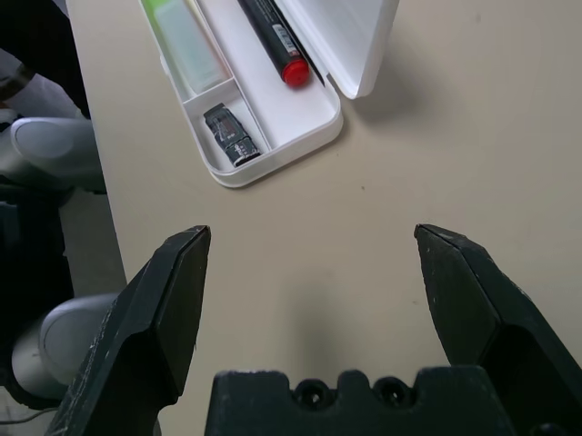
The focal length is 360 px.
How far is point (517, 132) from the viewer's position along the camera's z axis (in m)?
0.187

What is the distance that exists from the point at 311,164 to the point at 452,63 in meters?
0.106

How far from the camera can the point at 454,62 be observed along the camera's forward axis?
8.42 inches

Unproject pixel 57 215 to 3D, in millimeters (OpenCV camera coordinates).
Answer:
(-272, -2, 424)

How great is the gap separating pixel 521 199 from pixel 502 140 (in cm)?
3.4

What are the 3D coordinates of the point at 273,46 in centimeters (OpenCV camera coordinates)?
(-0.8, -10.8, 22.5)

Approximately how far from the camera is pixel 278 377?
63 mm

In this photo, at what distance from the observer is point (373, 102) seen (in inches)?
8.51

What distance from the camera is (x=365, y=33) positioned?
0.163m

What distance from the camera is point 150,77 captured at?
0.257m

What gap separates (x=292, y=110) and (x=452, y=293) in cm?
15.5

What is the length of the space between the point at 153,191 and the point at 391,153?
145 millimetres

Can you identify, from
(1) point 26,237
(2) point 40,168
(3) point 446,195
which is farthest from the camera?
(2) point 40,168

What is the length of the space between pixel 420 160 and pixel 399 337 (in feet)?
0.312

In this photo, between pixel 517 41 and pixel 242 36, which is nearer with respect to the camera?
pixel 517 41

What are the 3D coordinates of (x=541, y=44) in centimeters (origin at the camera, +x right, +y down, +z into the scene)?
(14.5, -9.8, 20.1)

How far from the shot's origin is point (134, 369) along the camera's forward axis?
0.247 ft

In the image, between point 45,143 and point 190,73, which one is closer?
point 190,73

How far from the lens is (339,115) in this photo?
200 millimetres

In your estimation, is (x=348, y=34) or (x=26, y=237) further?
(x=26, y=237)

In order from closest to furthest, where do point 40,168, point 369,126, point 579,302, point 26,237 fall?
1. point 579,302
2. point 369,126
3. point 26,237
4. point 40,168

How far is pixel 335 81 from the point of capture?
21.8 cm

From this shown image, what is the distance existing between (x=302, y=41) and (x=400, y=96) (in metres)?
0.069
